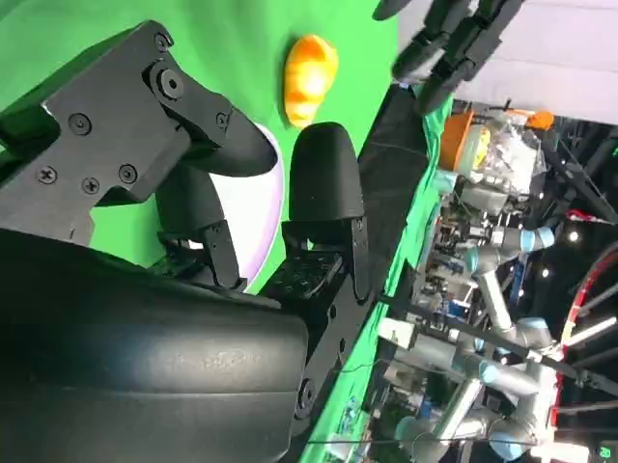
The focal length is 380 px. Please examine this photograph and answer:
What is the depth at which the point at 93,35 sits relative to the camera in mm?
200

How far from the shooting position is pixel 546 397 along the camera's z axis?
38.60 inches

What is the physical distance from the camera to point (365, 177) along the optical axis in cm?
79.4

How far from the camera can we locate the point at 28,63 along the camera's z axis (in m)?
0.18

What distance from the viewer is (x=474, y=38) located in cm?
25.6

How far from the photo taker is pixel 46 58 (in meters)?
0.18
